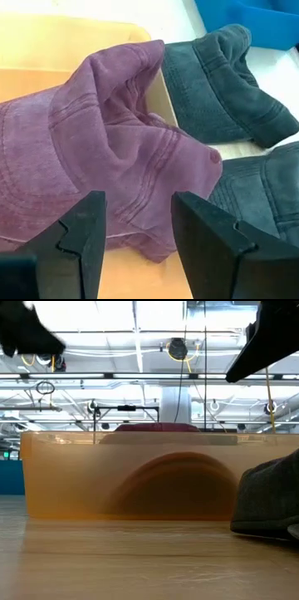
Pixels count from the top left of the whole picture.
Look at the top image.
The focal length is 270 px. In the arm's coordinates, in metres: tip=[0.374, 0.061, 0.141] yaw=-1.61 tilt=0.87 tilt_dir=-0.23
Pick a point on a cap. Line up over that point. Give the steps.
Cap: at (85, 158)
Where the gripper would land: (88, 250)
Error right in the picture ≈ -0.017 m
Error up in the picture ≈ 0.047 m
Picture right, in the arm's axes = (cos(yaw), sin(yaw)) = (cos(-1.61), sin(-1.61)) = (-0.039, -0.999)
Picture up, in the arm's axes = (-sin(yaw), cos(yaw)) = (0.999, -0.039)
Move = error right × picture right + error up × picture up = -0.017 × (-0.039, -0.999) + 0.047 × (0.999, -0.039) = (0.048, 0.015) m
Goal = tip + move = (0.374, 0.061) + (0.048, 0.015) = (0.422, 0.076) m
Length of the move = √(0.048² + 0.015²) = 0.050 m
Lined up before moving (within 0.02 m)? 0.050 ≥ 0.02, so no
